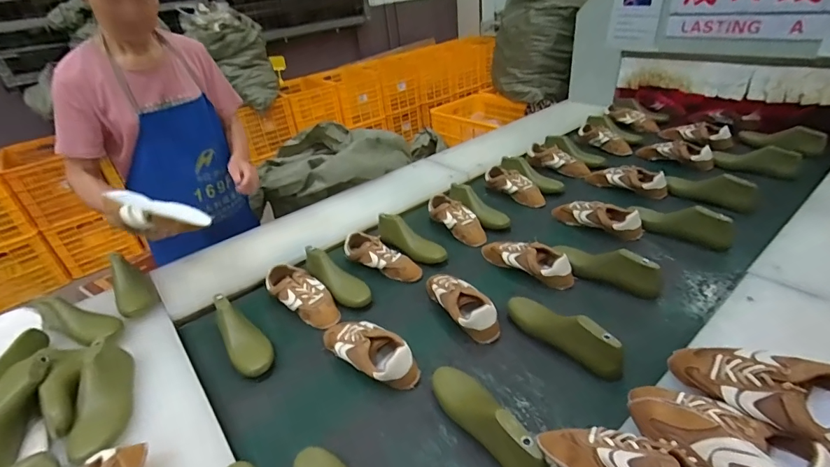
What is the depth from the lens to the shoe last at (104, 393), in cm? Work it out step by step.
Edge pixels: (108, 339), (82, 463)
Physical span across the line of sight ≈ 23.2 cm
Span in pixels = √((108 − 82)² + (463 − 339)²) = 127 px
Focal length ≈ 410 px
Depth = focal length × physical span ÷ span in pixels = 410 × 23.2 ÷ 127 = 74.9 cm
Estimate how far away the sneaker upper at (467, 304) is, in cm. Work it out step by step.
Edge pixels: (434, 275), (498, 338)
Physical span across the line of sight ≈ 20.0 cm
Span in pixels = √((498 − 434)² + (338 − 275)²) = 90 px
Depth = focal length × physical span ÷ span in pixels = 410 × 20.0 ÷ 90 = 91.1 cm
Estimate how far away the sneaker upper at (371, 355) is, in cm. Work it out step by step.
Edge pixels: (325, 331), (420, 378)
Physical span across the line of sight ≈ 21.4 cm
Span in pixels = √((420 − 325)² + (378 − 331)²) = 106 px
Depth = focal length × physical span ÷ span in pixels = 410 × 21.4 ÷ 106 = 82.8 cm
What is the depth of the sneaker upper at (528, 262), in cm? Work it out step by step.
Edge pixels: (483, 246), (574, 282)
Physical span across the line of sight ≈ 24.8 cm
Span in pixels = √((574 − 483)² + (282 − 246)²) = 98 px
Depth = focal length × physical span ÷ span in pixels = 410 × 24.8 ÷ 98 = 103.8 cm
